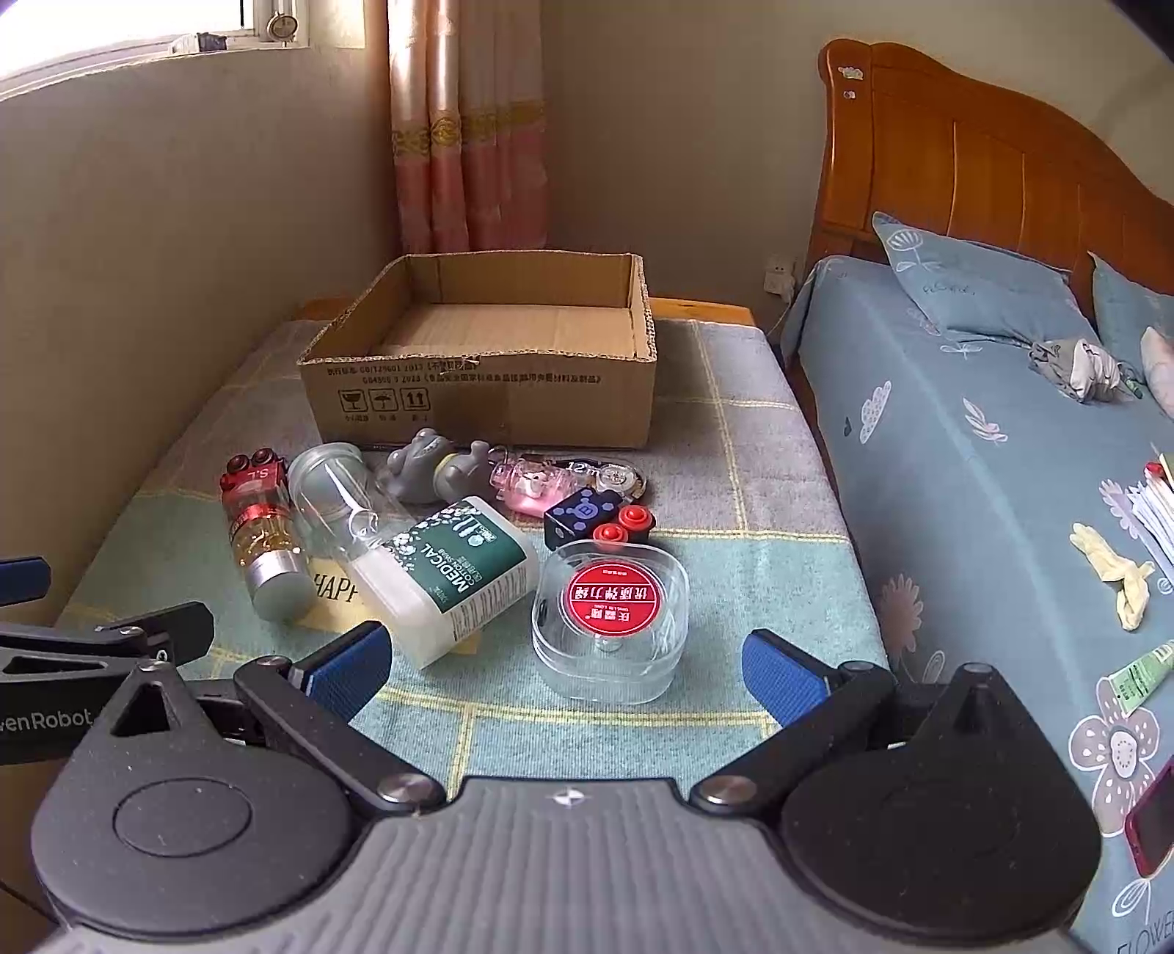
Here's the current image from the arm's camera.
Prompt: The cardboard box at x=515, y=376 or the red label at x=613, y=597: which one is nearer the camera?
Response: The red label.

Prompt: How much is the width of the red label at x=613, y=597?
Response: About 0.047 meters.

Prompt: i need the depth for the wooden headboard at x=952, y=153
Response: About 0.942 meters.

